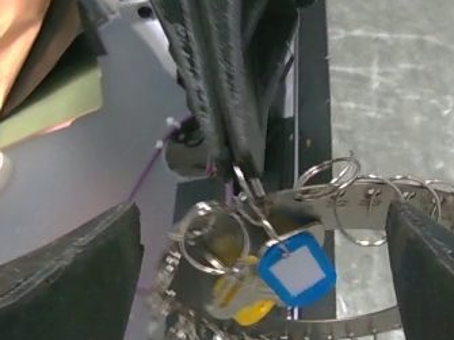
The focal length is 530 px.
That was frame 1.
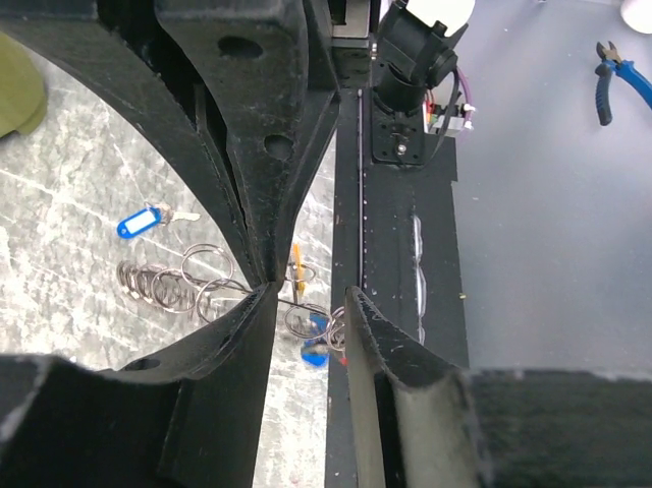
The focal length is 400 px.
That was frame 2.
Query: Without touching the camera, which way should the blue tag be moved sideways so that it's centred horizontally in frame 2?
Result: right
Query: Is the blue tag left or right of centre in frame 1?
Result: right
